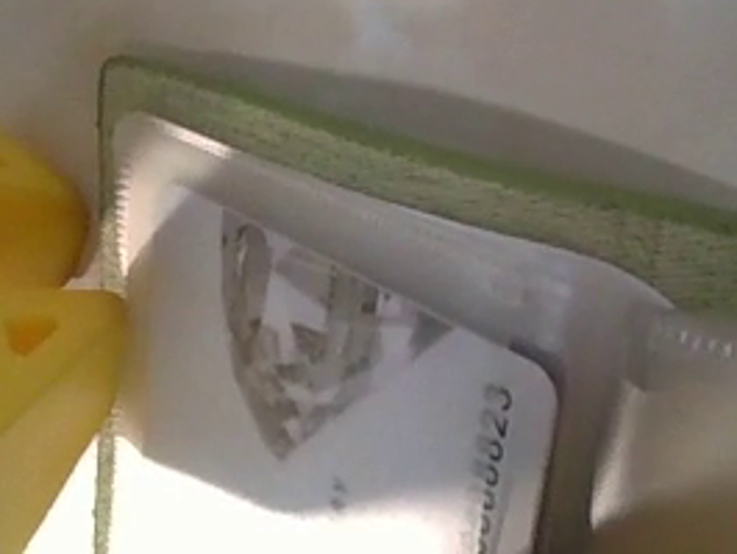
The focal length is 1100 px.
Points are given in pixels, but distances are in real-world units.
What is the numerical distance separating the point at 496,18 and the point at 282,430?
48 millimetres

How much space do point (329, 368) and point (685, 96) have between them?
4.5 centimetres

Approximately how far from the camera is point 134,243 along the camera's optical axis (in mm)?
131

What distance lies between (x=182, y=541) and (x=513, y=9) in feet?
0.248

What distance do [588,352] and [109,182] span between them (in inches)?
2.67

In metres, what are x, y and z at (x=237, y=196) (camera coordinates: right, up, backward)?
(-0.013, 0.009, -0.117)

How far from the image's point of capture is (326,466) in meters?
0.112

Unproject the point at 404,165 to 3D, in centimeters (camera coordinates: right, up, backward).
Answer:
(0.4, 1.0, -10.2)

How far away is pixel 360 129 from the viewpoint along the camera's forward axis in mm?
107

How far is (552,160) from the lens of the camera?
93mm

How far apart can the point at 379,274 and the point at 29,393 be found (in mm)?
39

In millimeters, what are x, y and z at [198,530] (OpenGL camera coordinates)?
(-19, -29, -130)

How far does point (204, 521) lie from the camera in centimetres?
12.9

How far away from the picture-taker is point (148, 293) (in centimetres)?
13.1

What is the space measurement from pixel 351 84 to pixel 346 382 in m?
0.029

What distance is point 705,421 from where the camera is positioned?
0.277ft

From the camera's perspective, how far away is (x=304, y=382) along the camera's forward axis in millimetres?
112

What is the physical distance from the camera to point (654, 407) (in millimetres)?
87
